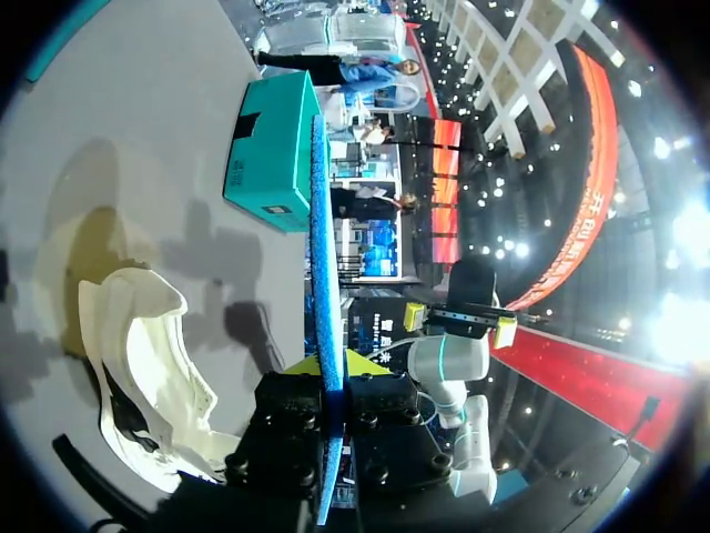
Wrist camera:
- The insole at (322,278) — depth? [centimetres] No need to be exact.
= 7
- Check whether the distance from the camera to the point at (427,134) is below 1000 cm.
= Yep
- Could you estimate how far the point at (536,215) is from the camera? [centimetres] No need to be exact.
= 333
- From the camera's point of view, which is nearer: the point at (281,245) or the point at (184,431)?
= point at (184,431)
- Compute the depth of the point at (308,412) in camera coordinates. [centimetres] No need to be exact.
= 6
- In terms of depth, which comes first from the camera: the point at (206,257) or the point at (507,299)?
= point at (206,257)
